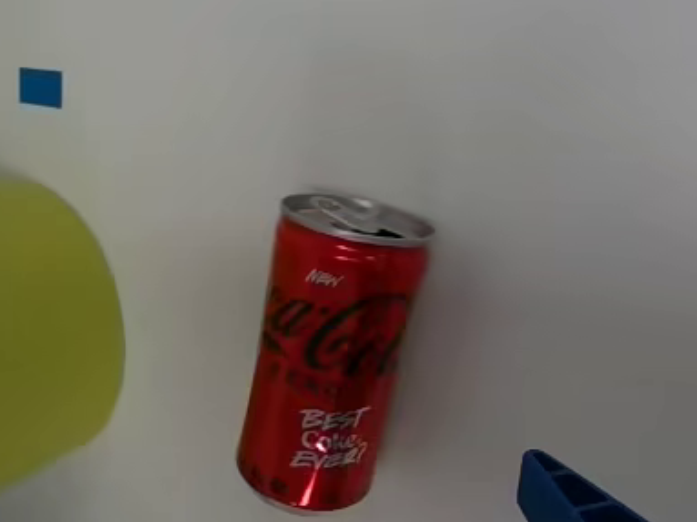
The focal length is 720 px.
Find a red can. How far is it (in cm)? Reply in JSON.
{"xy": [341, 297], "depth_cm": 22.0}
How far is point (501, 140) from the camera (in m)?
0.232
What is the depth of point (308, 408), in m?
0.233
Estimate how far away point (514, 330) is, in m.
0.239
